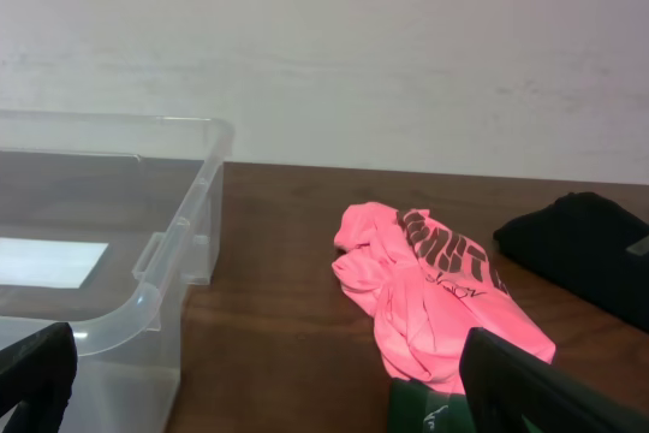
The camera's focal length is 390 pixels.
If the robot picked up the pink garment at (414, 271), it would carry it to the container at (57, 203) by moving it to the left in the frame.
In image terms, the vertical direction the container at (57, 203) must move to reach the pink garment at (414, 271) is down.
